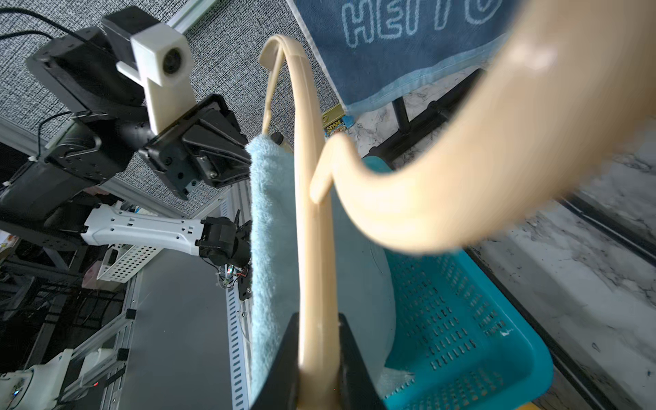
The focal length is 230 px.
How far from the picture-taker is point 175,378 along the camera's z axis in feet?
1.771

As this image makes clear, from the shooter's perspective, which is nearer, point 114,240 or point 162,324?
point 114,240

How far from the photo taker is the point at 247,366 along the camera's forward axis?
469 mm

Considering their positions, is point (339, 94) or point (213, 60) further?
point (213, 60)

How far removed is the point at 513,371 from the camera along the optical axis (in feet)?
0.774

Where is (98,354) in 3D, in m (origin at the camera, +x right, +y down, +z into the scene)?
(-0.666, 0.438, 0.689)

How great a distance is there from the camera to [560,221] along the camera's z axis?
337 millimetres

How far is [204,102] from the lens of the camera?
0.226 meters

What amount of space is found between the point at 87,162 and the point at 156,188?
53.6 cm

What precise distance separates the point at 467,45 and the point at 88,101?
0.406 meters

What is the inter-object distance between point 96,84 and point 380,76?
12.03 inches

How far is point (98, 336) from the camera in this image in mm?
729

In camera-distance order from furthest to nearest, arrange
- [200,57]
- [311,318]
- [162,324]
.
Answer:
1. [162,324]
2. [200,57]
3. [311,318]

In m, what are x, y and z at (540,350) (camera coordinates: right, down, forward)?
(0.212, 0.135, 0.219)

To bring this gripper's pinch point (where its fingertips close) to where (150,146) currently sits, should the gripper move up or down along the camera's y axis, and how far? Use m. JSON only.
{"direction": "up", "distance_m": 0.092}

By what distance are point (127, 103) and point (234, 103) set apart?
482mm

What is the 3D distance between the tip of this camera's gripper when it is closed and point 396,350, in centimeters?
33.3

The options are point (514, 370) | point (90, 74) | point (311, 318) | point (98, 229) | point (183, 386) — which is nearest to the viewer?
point (311, 318)

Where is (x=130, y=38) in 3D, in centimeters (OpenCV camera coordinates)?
(-12.7, -10.1, 15.3)

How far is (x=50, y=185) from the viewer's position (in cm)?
29.6

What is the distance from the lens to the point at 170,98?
7.48 inches

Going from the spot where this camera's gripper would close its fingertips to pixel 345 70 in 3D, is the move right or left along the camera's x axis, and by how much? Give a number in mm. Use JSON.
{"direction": "right", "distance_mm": 33}

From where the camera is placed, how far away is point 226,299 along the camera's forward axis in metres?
0.578

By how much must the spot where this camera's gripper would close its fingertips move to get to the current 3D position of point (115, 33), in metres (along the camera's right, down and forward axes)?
(-0.140, -0.156, 0.061)

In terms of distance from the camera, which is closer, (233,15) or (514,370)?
(514,370)

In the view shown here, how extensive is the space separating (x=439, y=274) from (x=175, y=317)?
680mm

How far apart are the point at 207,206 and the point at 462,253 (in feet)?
2.593
